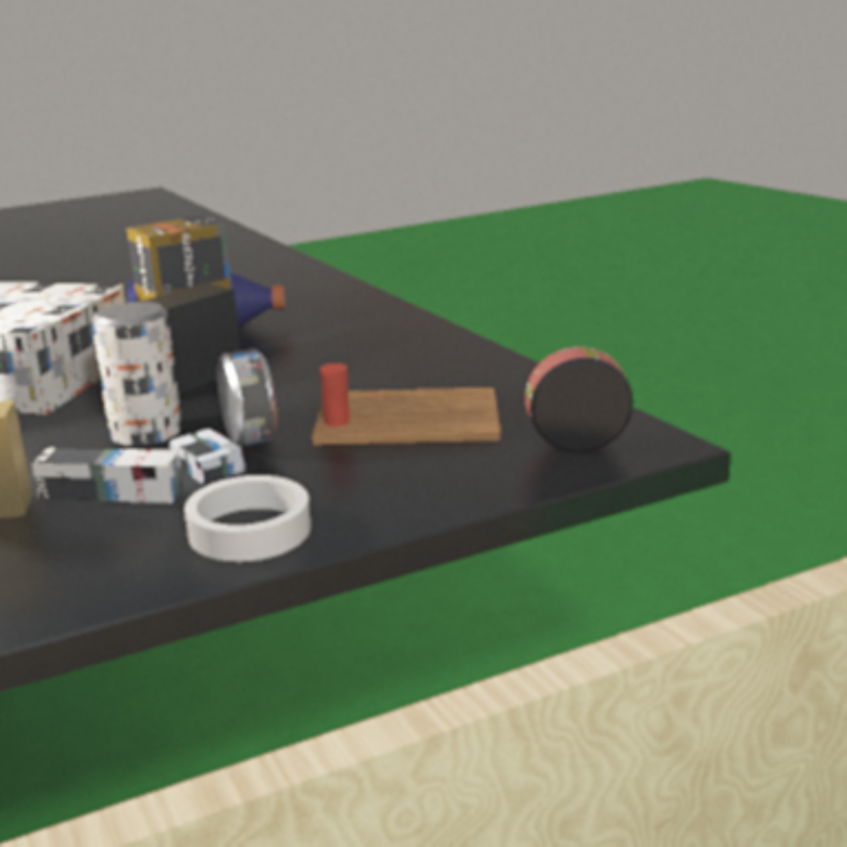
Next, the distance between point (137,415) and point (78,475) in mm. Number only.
107
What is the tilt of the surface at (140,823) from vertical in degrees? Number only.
90
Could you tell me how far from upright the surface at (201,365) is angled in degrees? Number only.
0
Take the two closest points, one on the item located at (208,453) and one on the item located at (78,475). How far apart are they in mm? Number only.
16
